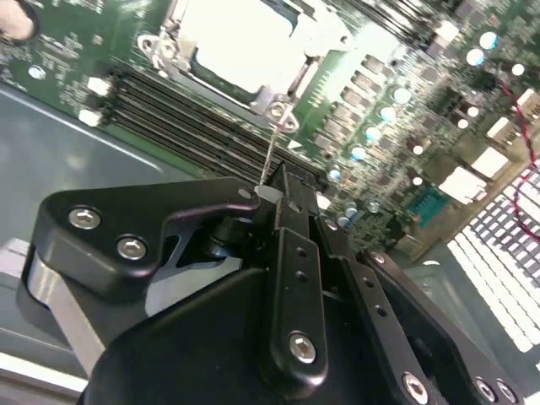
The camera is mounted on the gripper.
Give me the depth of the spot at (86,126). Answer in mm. 211
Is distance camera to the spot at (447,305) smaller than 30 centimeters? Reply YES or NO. YES
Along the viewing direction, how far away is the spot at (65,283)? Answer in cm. 6.9
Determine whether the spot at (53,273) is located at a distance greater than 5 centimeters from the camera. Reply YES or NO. YES
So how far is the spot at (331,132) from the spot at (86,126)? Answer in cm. 15.5
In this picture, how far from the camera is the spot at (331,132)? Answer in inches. 8.1
